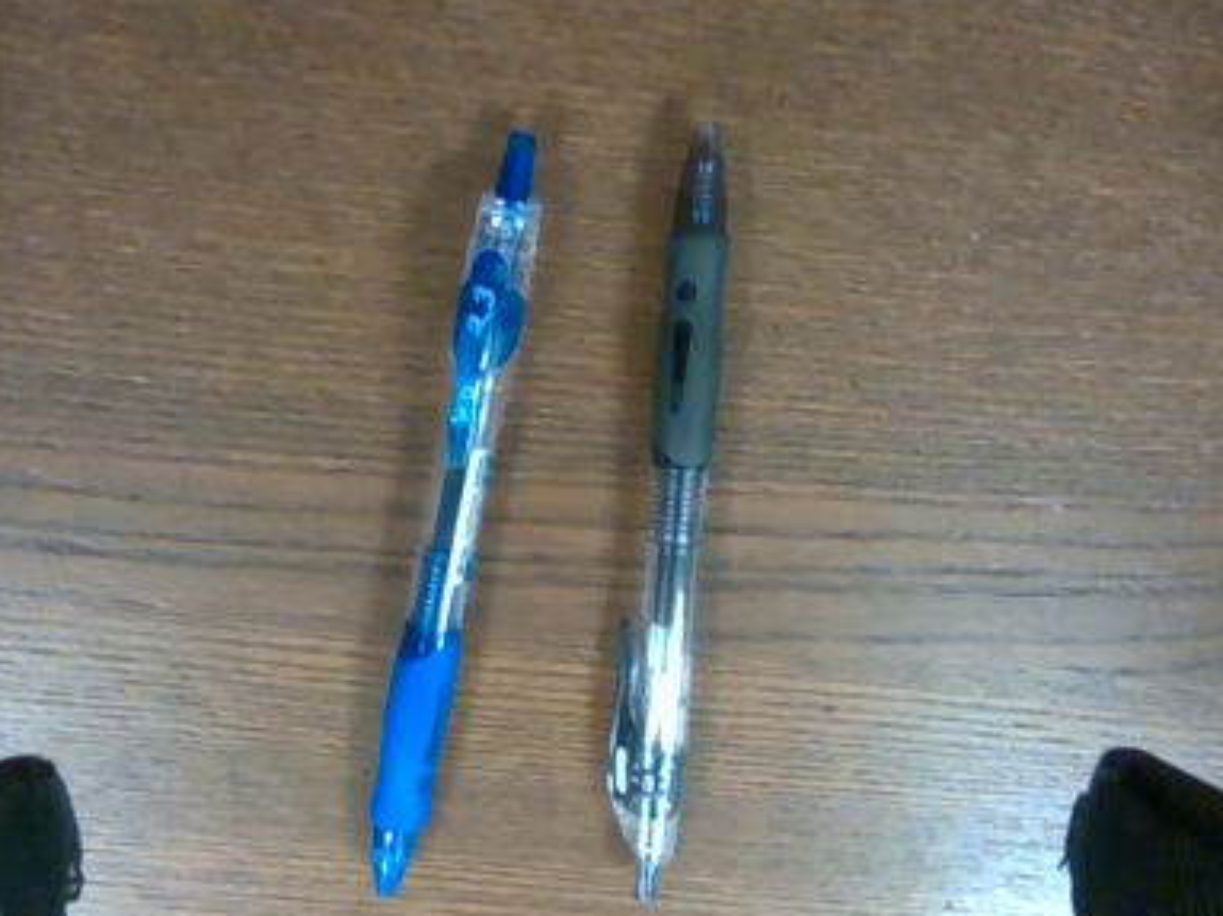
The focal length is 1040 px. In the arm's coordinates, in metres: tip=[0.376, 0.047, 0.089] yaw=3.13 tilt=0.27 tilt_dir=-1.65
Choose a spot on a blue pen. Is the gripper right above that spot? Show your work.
Blue pen: pixel (490, 327)
Going straight down, the gripper lands at: (573, 523)
Error right in the image ≈ -0.013 m
Error up in the image ≈ 0.038 m
Image right, in the arm's axes = (cos(yaw), sin(yaw)) = (cos(3.13), sin(3.13)) = (-1.000, 0.012)
Image up, in the arm's axes = (-sin(yaw), cos(yaw)) = (-0.012, -1.000)
Move = error right · image right + error up · image up = -0.013 · (-1.000, 0.012) + 0.038 · (-0.012, -1.000) = (0.013, -0.038) m
Goal = tip + move = (0.376, 0.047) + (0.013, -0.038) = (0.389, 0.009) m
Length of the move = √(0.013² + (-0.038)²) = 0.040 m
Lined up (within 0.02 m)? 0.040 ≥ 0.02, so no
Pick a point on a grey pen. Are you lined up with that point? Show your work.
Grey pen: pixel (659, 636)
Going straight down, the gripper lands at: (573, 523)
Error right in the image ≈ 0.016 m
Error up in the image ≈ -0.020 m
Image right, in the arm's axes = (cos(yaw), sin(yaw)) = (cos(3.13), sin(3.13)) = (-1.000, 0.012)
Image up, in the arm's axes = (-sin(yaw), cos(yaw)) = (-0.012, -1.000)
Move = error right · image right + error up · image up = 0.016 · (-1.000, 0.012) + (-0.020) · (-0.012, -1.000) = (-0.016, 0.020) m
Goal = tip + move = (0.376, 0.047) + (-0.016, 0.020) = (0.360, 0.067) m
Length of the move = √((-0.016)² + 0.020²) = 0.026 m
Lined up (within 0.02 m)? 0.026 ≥ 0.02, so no
